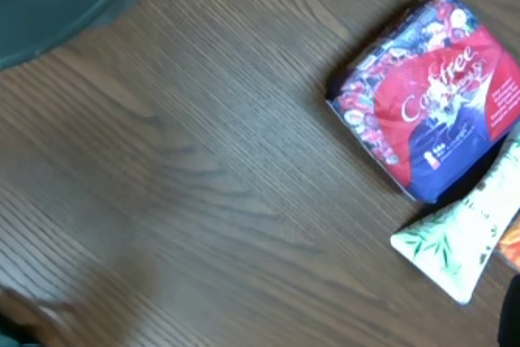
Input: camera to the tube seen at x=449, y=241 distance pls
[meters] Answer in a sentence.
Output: By my estimate, the tube seen at x=449, y=241 is 0.404m from the camera.
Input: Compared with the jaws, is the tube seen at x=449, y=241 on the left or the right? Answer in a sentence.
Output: To grasp the tube seen at x=449, y=241, the jaws have to slide right.
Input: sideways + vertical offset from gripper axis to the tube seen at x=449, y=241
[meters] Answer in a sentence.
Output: The sideways and vertical offset from the gripper's axis to the tube seen at x=449, y=241 is 0.177m right and 0.191m down.
